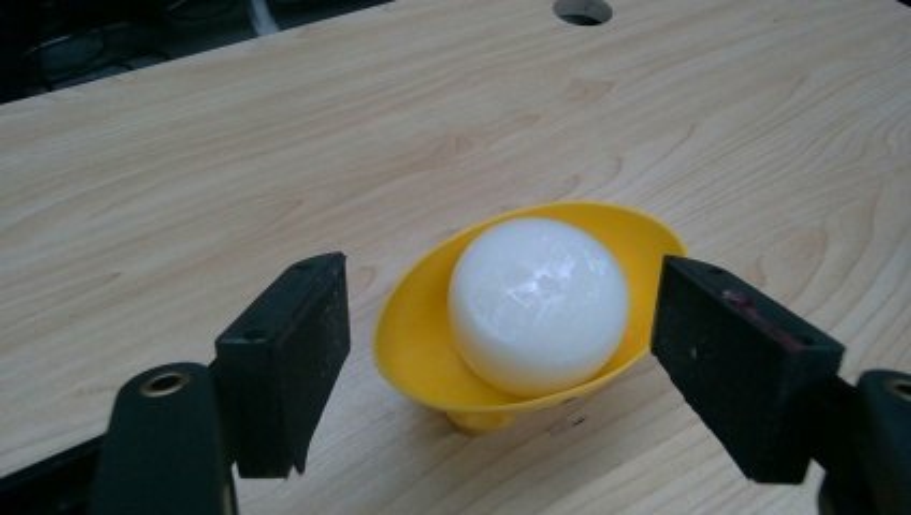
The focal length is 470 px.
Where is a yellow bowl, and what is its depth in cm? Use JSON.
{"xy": [420, 344], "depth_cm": 17.9}
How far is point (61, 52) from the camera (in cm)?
140.1
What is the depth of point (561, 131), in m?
0.304
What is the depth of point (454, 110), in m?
0.314
